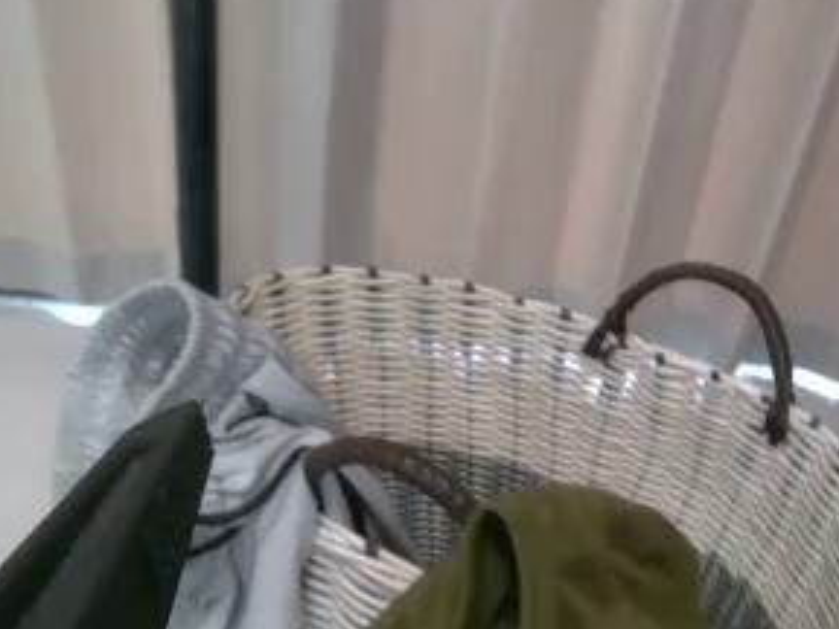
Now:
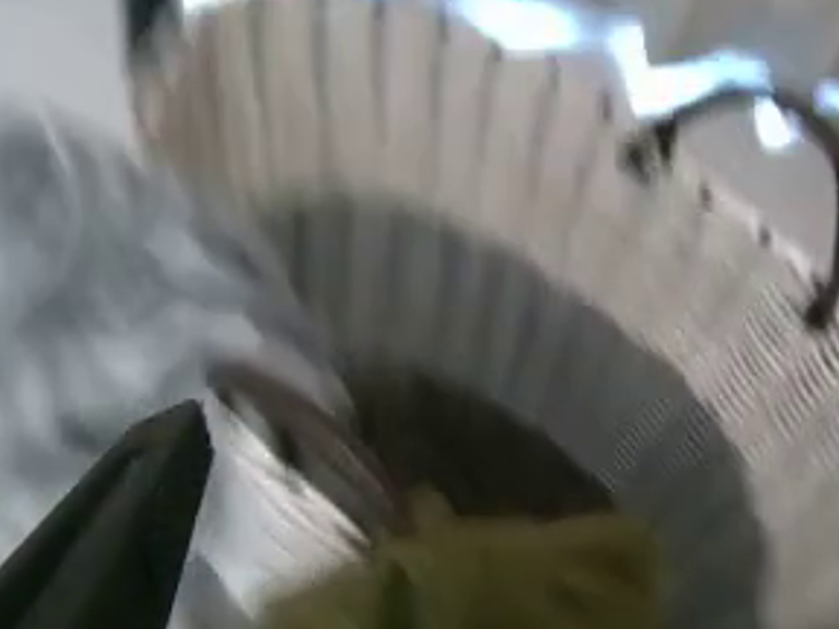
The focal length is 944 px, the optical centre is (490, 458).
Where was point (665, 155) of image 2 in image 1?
[619, 335]
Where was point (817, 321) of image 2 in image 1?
[777, 433]
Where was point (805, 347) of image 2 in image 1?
[774, 459]
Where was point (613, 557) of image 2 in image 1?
[654, 553]
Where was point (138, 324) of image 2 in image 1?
[239, 428]
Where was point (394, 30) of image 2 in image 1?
[386, 281]
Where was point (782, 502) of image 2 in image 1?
[793, 608]
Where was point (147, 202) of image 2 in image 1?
[243, 335]
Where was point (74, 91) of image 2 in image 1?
hidden
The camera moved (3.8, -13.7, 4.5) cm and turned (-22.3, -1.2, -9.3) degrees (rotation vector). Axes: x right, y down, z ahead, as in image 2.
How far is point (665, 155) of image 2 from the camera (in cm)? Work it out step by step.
In image 1: (619, 335)
Lens distortion: small
With the camera's turn undone = (619, 335) rotated by (22.3, 1.2, 9.3) degrees = (712, -51)
Disparity in y = -51 - 155 = -206 px
Pixels from centre = -51 - 458 = -509 px
Depth = (focal length * move down - pixels from centre * move ahead) / disparity = (944 * (-13.7) - (-509) * 4.5) / (-206) = (-12932.8 - (-2290.5)) / (-206) = -10642.3 / (-206) = 51.7 cm
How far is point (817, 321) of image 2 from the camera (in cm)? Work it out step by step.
In image 1: (777, 433)
Lens distortion: small
With the camera's turn undone = (777, 433) rotated by (22.3, 1.2, 9.3) degrees = (855, 97)
Disparity in y = 97 - 321 = -224 px
Pixels from centre = 97 - 458 = -361 px
Depth = (focal length * move down - pixels from centre * move ahead) / disparity = (944 * (-13.7) - (-361) * 4.5) / (-224) = (-12932.8 - (-1624.5)) / (-224) = -11308.3 / (-224) = 50.5 cm
